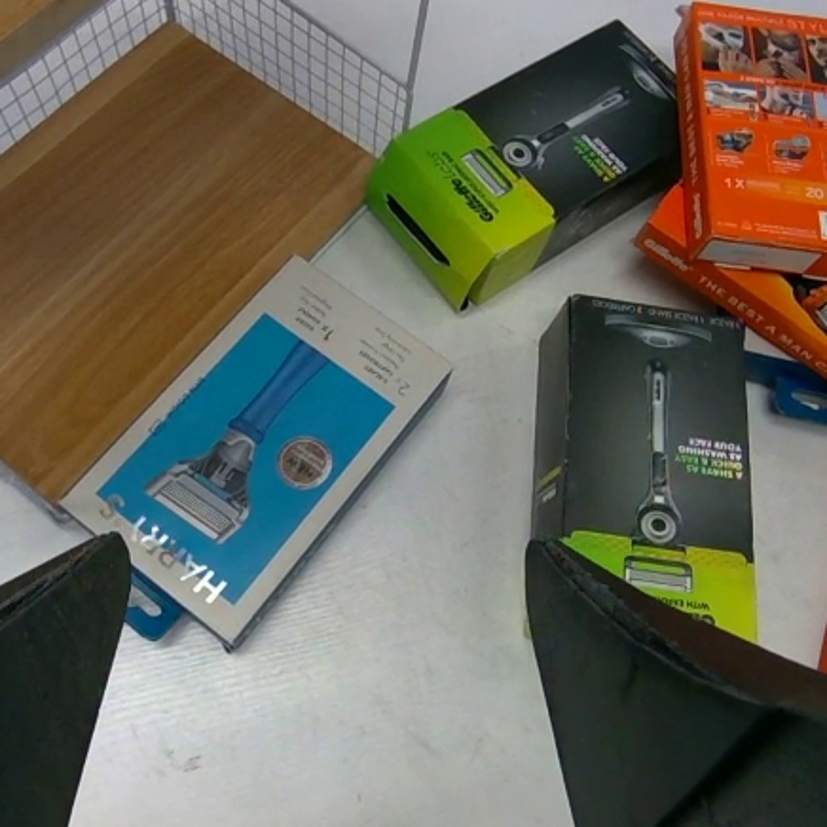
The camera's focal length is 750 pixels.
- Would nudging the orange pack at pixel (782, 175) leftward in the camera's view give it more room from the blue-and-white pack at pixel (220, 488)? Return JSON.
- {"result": "no"}
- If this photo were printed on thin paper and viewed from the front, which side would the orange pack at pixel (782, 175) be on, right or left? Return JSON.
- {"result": "right"}
